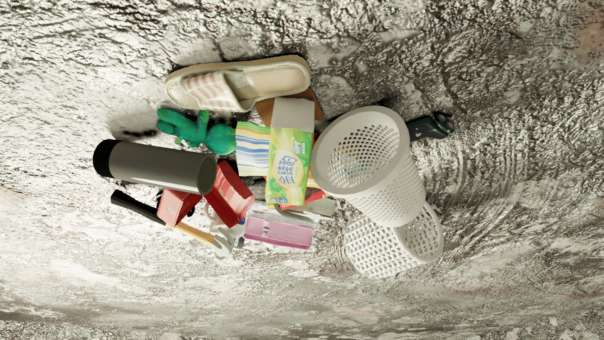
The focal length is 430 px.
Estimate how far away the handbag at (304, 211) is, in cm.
109.7
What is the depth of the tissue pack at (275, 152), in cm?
82.6
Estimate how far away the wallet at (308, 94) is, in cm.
84.1
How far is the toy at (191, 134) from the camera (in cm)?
87.0
